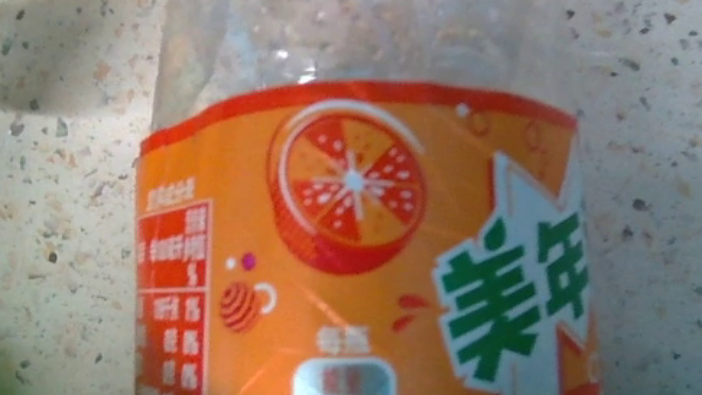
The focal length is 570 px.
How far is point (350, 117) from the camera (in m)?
0.060
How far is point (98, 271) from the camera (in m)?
0.109
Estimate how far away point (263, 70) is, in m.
0.071
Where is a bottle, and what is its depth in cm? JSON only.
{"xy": [366, 359], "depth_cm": 5.8}
